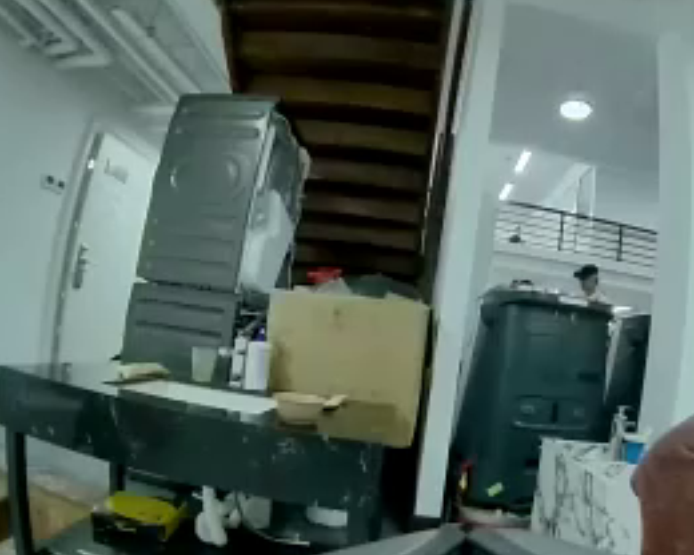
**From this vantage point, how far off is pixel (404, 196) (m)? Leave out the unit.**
3.0

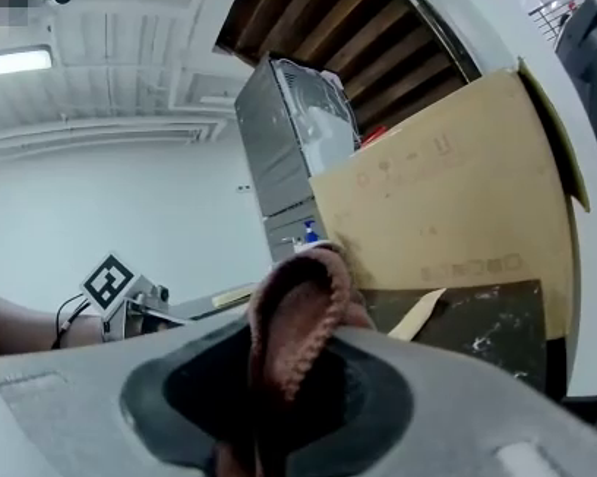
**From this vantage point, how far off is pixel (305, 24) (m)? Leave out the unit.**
1.3

